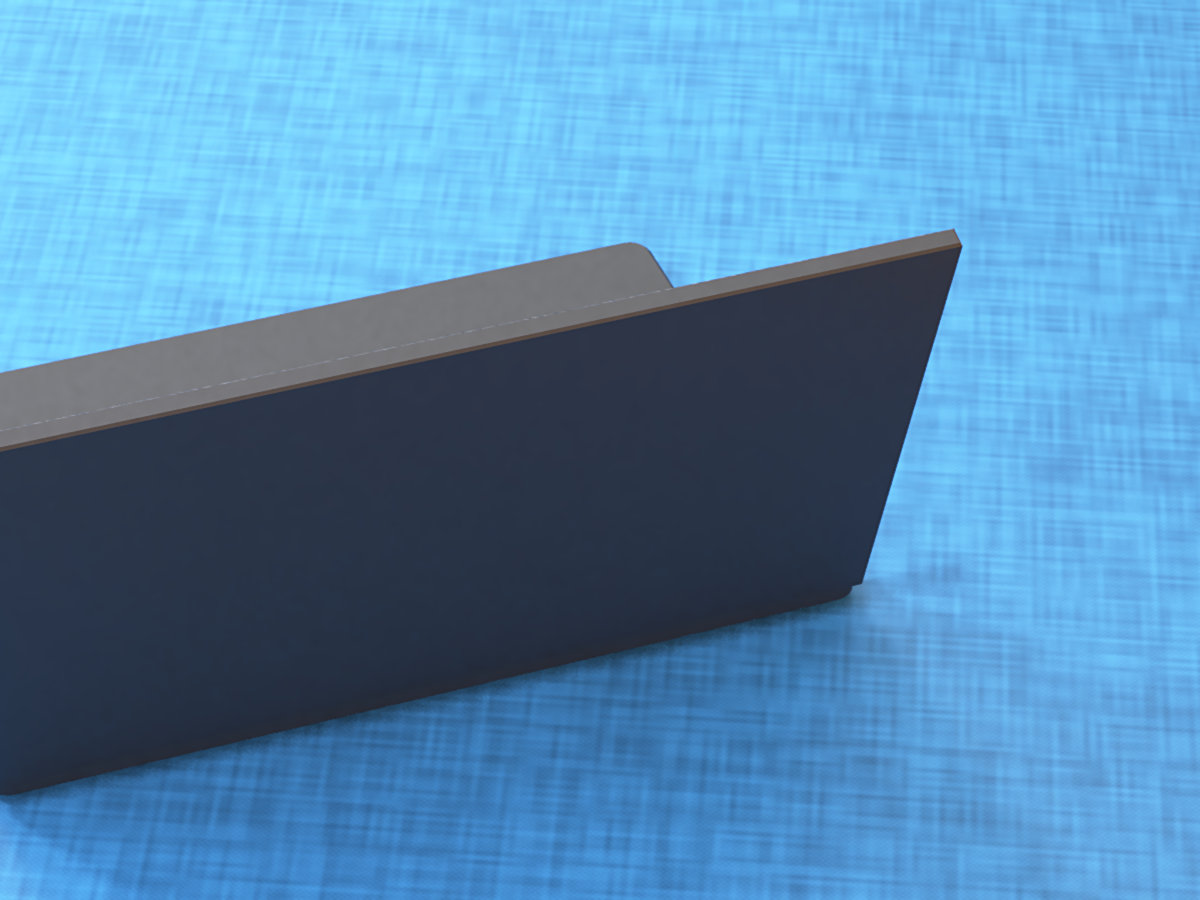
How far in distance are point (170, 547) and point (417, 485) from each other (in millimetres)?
88

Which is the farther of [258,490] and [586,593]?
[586,593]

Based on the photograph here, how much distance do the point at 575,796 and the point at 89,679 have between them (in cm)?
18.2

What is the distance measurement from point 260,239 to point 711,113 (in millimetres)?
215

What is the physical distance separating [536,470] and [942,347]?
0.322 m

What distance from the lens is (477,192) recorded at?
1875 millimetres

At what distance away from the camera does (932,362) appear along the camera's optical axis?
1.788 m

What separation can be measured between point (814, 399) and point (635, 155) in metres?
0.373

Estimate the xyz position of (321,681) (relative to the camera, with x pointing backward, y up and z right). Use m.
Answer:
(-1.588, -0.084, -0.101)

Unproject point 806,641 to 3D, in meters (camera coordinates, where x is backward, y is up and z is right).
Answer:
(-1.652, -0.072, 0.078)

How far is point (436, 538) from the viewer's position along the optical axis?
60.46 inches

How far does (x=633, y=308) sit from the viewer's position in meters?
1.465

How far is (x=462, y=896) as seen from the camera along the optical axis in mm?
1544

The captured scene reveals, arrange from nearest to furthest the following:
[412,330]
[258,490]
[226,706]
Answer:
1. [258,490]
2. [226,706]
3. [412,330]

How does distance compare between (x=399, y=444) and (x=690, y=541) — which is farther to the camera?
(x=690, y=541)

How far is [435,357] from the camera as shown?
1445mm

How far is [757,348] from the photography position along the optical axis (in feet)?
4.943

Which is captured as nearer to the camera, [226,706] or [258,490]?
[258,490]

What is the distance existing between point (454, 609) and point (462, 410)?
126 mm

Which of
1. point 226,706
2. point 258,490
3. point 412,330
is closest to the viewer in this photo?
point 258,490

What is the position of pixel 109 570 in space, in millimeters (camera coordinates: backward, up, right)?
(-1481, -41, -165)

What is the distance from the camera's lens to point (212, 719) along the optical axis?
158.4cm

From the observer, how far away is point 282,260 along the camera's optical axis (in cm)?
183.4
